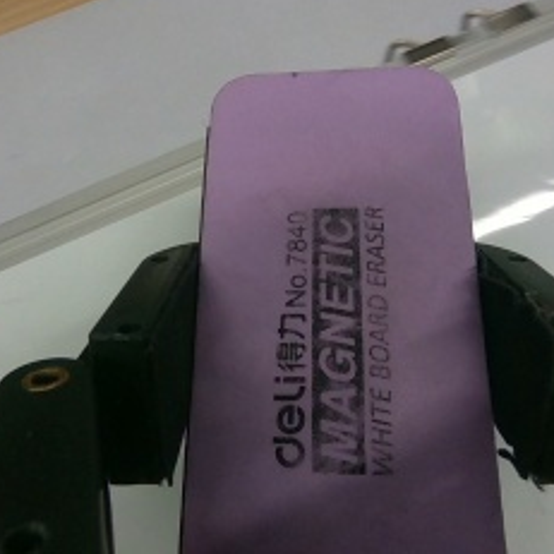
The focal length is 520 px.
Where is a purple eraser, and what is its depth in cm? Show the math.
Location: (341, 437)
Endpoints: (200, 310), (478, 310)
Size in pixels = 478 - 200 = 278 px
True size ~ 4.3 cm
Distance from the camera = focal length * true size / size in pixels = 520 * 4.3 / 278 = 8.0 cm
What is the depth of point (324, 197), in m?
0.087
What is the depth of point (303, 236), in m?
0.085
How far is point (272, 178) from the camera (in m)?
0.089
